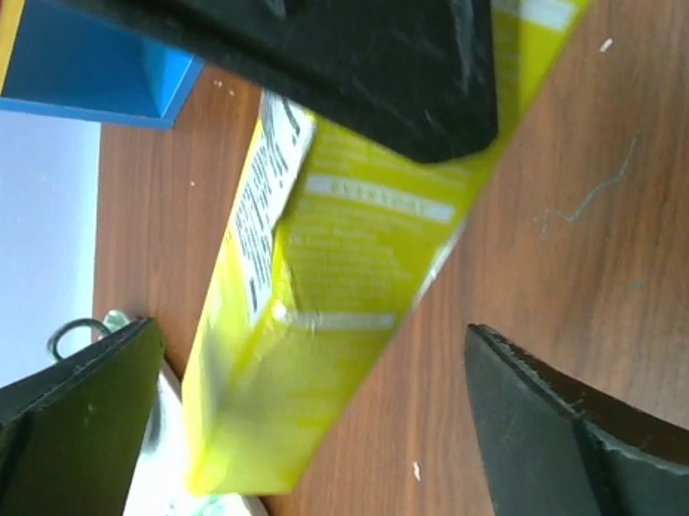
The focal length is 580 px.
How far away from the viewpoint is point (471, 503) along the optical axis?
0.27 m

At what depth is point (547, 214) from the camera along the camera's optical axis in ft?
0.78

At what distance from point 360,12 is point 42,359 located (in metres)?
0.69

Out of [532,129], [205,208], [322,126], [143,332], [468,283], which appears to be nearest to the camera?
[322,126]

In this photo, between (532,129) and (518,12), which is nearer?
(518,12)

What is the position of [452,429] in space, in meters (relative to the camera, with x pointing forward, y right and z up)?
(0.277, 0.051, -0.081)

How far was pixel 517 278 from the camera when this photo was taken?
24.9 centimetres

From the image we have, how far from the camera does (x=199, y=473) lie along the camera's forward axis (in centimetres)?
15.8

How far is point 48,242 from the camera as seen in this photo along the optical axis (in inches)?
24.73

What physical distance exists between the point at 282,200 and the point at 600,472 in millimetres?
62

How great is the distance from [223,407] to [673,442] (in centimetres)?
9.5

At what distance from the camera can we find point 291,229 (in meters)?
0.10

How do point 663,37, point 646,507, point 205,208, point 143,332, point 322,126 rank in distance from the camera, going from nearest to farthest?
point 646,507 < point 322,126 < point 143,332 < point 663,37 < point 205,208

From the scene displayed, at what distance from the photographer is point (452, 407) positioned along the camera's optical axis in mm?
277

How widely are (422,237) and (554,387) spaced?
0.03 metres

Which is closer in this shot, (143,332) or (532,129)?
(143,332)

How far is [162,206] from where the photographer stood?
19.83 inches

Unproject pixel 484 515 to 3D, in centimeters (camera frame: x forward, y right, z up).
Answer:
(26.5, 6.4, -11.7)

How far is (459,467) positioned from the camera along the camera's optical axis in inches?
10.82

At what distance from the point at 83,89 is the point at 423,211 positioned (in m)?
0.42

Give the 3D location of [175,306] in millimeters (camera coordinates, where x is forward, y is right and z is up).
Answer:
(488, -142, -40)

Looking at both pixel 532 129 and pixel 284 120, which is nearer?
pixel 284 120

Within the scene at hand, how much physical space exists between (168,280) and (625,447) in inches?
18.36
